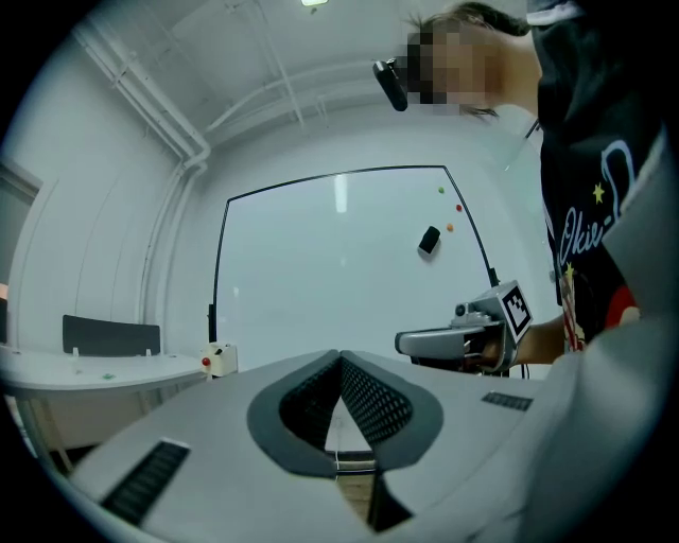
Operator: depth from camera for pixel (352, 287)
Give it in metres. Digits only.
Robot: 0.55
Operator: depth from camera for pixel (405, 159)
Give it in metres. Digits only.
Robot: 1.14
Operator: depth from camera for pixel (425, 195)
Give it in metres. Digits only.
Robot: 0.61
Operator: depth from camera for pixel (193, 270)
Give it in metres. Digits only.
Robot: 1.22
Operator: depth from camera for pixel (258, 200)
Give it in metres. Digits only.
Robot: 0.69
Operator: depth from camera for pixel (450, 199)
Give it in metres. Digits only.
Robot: 0.59
